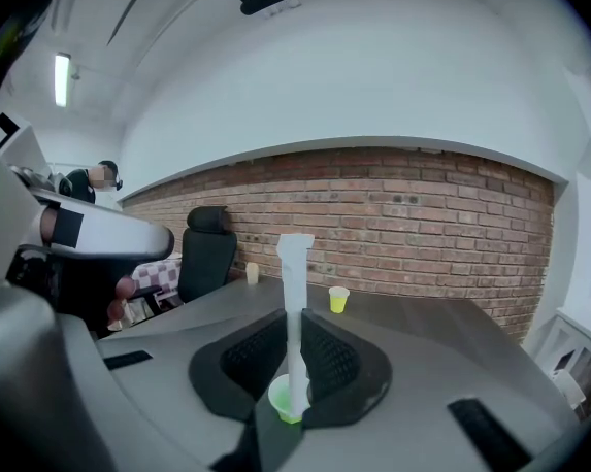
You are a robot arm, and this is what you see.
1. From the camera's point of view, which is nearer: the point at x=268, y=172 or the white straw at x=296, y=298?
the white straw at x=296, y=298
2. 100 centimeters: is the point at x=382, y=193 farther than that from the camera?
nope
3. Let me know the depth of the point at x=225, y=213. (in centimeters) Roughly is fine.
85 centimeters
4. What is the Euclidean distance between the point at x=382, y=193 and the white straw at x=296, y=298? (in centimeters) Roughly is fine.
65 centimeters
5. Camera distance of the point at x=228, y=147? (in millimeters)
714 millimeters
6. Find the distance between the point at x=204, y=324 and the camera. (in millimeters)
407 millimeters
